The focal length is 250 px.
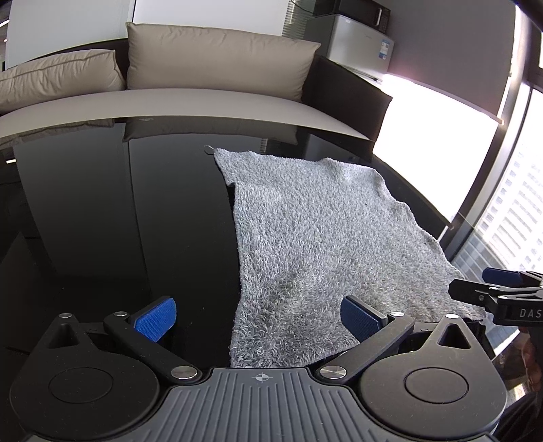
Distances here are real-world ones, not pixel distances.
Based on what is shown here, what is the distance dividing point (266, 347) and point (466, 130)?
138.2 centimetres

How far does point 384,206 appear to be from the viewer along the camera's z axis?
316 mm

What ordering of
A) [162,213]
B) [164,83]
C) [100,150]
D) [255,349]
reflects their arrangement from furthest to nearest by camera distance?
[164,83]
[100,150]
[162,213]
[255,349]

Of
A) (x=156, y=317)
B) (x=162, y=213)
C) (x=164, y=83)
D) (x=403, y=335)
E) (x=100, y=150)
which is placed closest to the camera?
(x=403, y=335)

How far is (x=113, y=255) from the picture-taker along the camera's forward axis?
0.184 metres

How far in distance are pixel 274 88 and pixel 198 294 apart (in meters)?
1.241

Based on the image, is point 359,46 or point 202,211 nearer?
point 202,211

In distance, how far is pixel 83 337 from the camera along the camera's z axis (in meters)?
0.067

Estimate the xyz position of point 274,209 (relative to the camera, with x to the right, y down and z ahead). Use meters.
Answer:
(0.011, -0.029, 0.255)

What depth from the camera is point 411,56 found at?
104.6 centimetres

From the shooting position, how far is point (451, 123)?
94.8cm

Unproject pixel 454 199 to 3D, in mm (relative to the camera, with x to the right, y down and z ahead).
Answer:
(991, -202, 1018)

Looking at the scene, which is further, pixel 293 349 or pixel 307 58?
pixel 307 58

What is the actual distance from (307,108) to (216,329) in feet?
3.708

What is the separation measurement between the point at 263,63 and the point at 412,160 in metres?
1.009

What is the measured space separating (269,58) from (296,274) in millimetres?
1219

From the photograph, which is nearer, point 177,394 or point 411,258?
point 177,394

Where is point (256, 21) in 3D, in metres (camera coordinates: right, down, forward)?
(-0.040, -1.286, 1.089)

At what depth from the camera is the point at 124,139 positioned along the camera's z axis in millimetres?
370

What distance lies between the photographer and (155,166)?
0.307 metres

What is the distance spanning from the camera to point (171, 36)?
0.846 metres

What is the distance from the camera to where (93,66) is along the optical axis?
728 millimetres

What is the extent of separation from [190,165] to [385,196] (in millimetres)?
279
